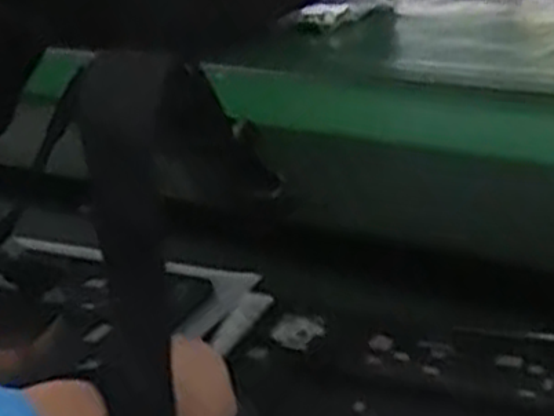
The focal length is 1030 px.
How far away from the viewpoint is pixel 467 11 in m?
1.276

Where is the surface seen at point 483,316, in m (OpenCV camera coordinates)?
(0.127, 0.067, 0.633)

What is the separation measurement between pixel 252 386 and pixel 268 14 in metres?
0.809

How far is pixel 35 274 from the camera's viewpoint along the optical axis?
38.3 centimetres

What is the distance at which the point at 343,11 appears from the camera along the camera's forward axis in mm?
1257

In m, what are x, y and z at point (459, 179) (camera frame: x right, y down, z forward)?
(0.145, -0.022, 0.811)

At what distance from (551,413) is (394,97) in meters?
0.588

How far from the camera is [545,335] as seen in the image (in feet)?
2.024

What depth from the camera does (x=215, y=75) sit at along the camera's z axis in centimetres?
119.7

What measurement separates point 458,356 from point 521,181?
24.0 cm

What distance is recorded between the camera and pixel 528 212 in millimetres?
785

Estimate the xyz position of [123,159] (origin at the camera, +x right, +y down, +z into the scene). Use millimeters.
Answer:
(-65, -21, 444)

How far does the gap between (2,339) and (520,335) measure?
0.334 metres

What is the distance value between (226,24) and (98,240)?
87.9 centimetres

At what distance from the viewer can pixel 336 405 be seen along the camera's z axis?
0.580 m

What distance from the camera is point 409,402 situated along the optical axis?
0.571 m

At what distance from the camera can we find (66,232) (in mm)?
439

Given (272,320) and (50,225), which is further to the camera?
(272,320)
